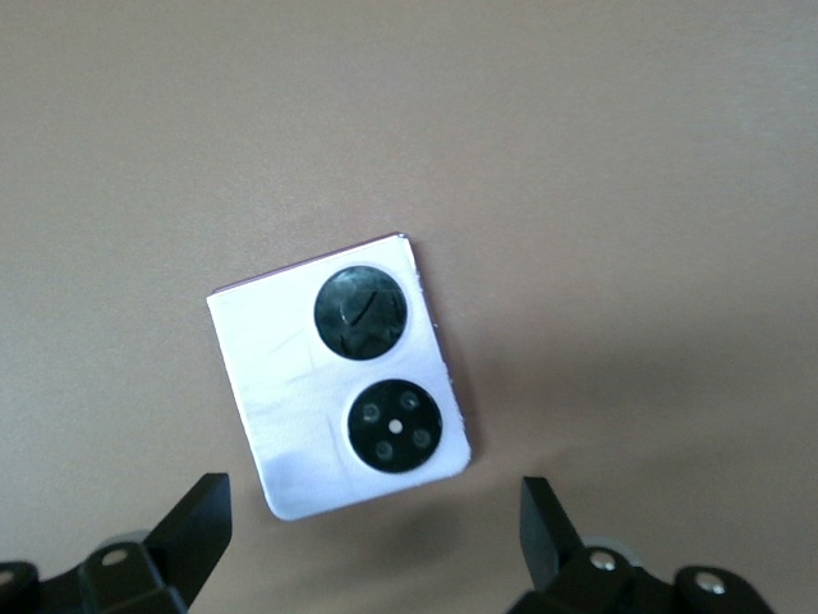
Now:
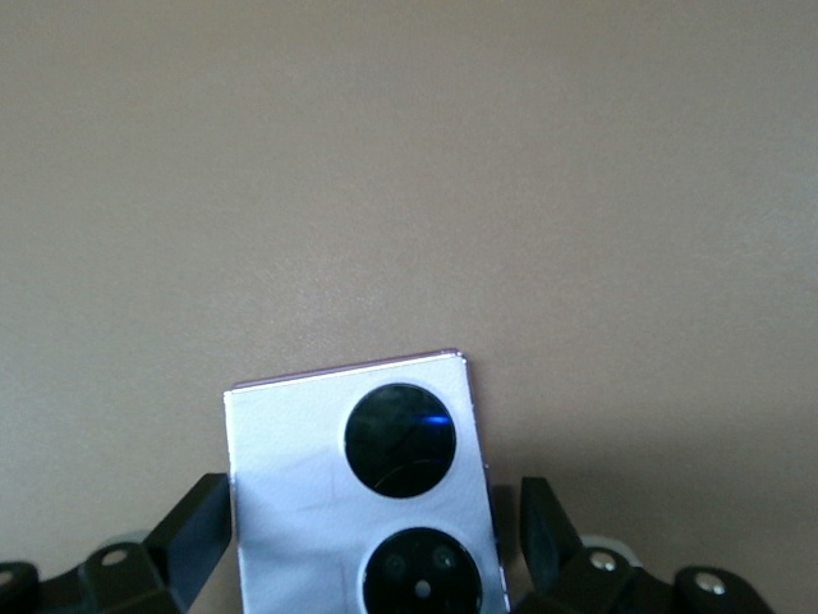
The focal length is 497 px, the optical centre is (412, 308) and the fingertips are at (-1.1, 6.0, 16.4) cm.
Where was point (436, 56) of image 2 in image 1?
out of view
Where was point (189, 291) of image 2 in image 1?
[157, 216]
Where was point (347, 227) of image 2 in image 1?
[289, 138]
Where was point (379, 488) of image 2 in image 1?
[349, 354]
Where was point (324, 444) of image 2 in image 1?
[298, 327]
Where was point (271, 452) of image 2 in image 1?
[256, 340]
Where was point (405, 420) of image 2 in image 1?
[363, 295]
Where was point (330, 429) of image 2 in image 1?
[302, 313]
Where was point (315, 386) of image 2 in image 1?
[283, 280]
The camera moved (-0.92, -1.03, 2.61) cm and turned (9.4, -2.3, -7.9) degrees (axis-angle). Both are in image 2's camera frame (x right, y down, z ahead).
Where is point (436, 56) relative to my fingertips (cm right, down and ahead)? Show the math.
Match in image 1: out of view, so can't triangulate
Depth by eye ≈ 18.4 cm
Right of the camera = (x − centre x) × depth / focal length = (436 − 412) × 18.4 / 497 = 0.9 cm
Down from the camera = (y − centre y) × depth / focal length = (56 − 308) × 18.4 / 497 = -9.3 cm
From the fingertips = (right, down, depth) − fingertips = (0.9, -9.3, 18.4) − (-1.1, 6.0, 16.4) = (2.0, -15.3, 2.0) cm
Between the fingers? no
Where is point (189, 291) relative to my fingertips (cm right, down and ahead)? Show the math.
Match in image 1: (157, 216)
Lens distortion: small
Corrected for the turn = (157, 216) rotated by (-9.4, 2.3, 7.9) degrees = (196, 268)
Shift in y = 268 − 291 = -23 px
Pixels from centre = 268 − 308 = -40 px
Depth = (focal length × move down − pixels from centre × move ahead) / shift = (497 × (-1.03) − (-40) × 2.61) / (-23) = (-511.91 − (-104.4)) / (-23) = -407.51 / (-23) = 17.7 cm
Right of the camera = (x − centre x) × depth / focal length = (189 − 412) × 17.7 / 497 = -7.9 cm
Down from the camera = (y − centre y) × depth / focal length = (291 − 308) × 17.7 / 497 = -0.6 cm
From the fingertips = (right, down, depth) − fingertips = (-7.9, -0.6, 17.7) − (-1.1, 6.0, 16.4) = (-6.8, -6.6, 1.3) cm
Between the fingers? no
